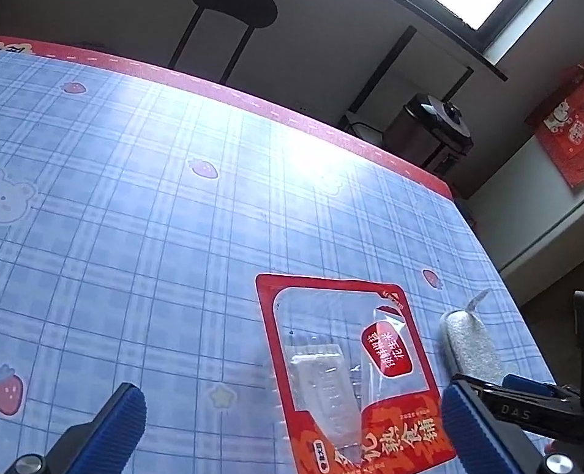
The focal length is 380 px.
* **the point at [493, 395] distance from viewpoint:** 22 cm
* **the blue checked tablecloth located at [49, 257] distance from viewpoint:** 22 cm
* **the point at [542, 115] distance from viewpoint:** 143 cm
